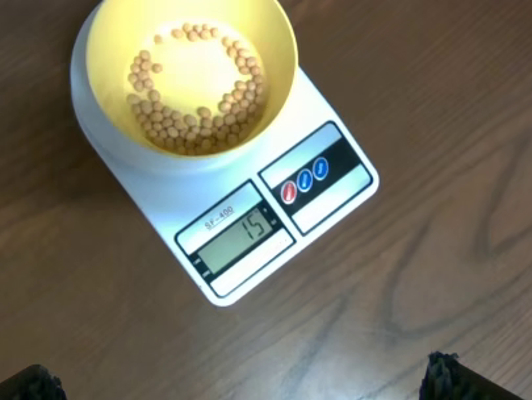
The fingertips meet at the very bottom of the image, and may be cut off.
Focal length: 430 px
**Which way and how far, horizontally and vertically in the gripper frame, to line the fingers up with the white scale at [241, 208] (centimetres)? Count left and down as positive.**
(0.1, 4.0)

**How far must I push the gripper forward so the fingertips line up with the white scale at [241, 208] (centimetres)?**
20.4

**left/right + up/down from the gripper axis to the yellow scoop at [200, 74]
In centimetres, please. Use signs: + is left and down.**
(2.8, -4.5)

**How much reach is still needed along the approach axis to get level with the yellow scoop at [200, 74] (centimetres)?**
23.1

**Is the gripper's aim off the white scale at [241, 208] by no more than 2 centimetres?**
No

